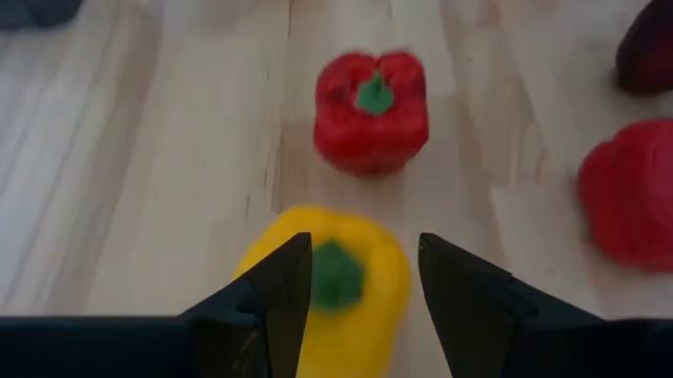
How distant is the red pepper from the gripper fingertips? Answer in a sentence.
From the fingertips, the distance to the red pepper comes to 8.9 cm.
